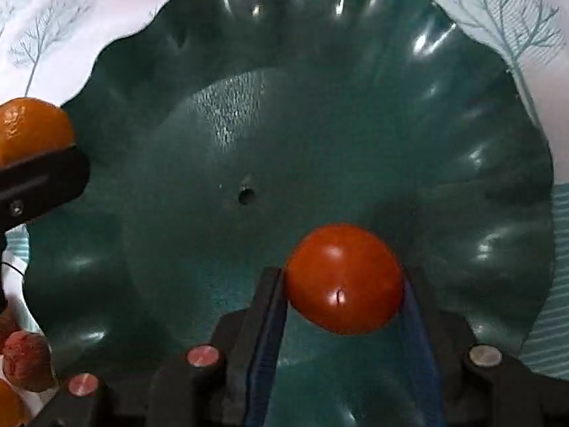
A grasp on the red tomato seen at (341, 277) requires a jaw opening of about 33mm.
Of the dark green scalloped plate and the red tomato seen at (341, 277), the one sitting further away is the dark green scalloped plate.
